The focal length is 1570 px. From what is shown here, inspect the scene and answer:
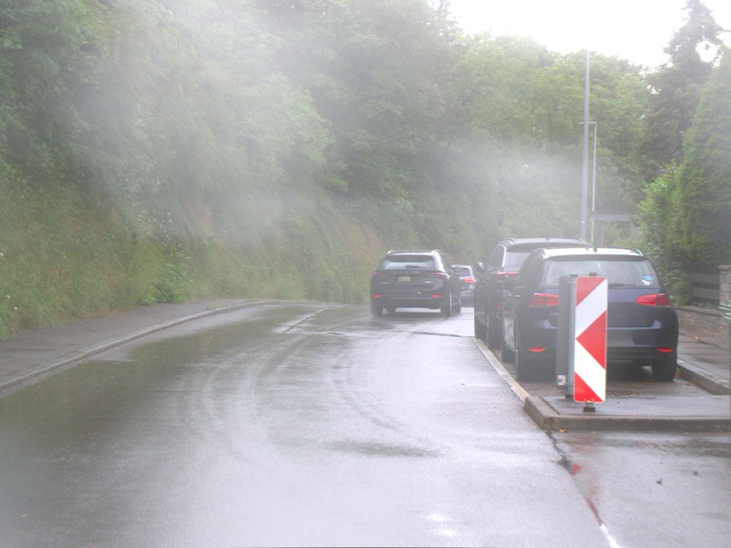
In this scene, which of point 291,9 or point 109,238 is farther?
point 291,9

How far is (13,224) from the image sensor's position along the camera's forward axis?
23506mm

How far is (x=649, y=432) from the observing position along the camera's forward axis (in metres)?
12.3

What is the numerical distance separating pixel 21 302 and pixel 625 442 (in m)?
11.8

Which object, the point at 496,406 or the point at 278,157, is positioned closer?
the point at 496,406

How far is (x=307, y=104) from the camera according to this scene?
208 ft

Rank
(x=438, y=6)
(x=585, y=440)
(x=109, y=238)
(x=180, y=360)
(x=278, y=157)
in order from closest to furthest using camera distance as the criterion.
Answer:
(x=585, y=440) < (x=109, y=238) < (x=180, y=360) < (x=278, y=157) < (x=438, y=6)

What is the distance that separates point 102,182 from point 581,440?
68.9 ft

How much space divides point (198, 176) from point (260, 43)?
22.1 m

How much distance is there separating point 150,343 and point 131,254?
1020 centimetres

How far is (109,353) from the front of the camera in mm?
19891

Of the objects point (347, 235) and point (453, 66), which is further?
point (453, 66)

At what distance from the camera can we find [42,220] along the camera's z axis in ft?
85.0

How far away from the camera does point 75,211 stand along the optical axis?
2786cm

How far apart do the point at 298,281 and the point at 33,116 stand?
31.3 metres

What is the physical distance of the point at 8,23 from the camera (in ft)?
81.7

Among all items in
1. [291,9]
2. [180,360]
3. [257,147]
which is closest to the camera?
[180,360]

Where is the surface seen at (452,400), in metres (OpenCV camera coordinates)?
(0.70, 1.01, 12.55)

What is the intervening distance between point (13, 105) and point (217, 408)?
11326mm

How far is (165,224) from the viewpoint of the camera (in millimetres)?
33072

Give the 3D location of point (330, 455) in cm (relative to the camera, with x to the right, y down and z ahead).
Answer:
(-25, 128, 1115)

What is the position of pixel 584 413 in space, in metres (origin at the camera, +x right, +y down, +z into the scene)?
(1.75, 1.11, 12.49)

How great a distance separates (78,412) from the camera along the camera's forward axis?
2784 centimetres
